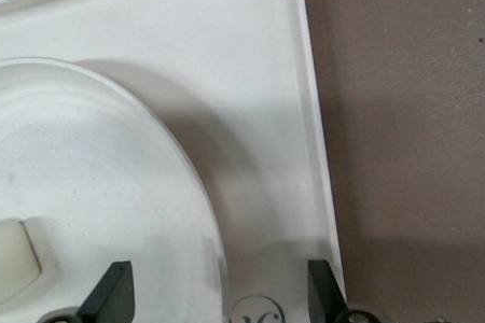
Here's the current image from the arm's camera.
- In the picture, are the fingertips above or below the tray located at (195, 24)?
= below
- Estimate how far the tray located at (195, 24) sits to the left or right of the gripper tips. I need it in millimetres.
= left by 12
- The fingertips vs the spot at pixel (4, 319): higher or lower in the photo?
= higher
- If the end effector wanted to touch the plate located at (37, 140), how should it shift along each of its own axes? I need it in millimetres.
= left by 95 / up by 46 / forward by 53
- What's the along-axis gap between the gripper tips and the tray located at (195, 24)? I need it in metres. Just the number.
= 0.037
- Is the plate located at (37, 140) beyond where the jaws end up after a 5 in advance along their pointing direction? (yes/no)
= no
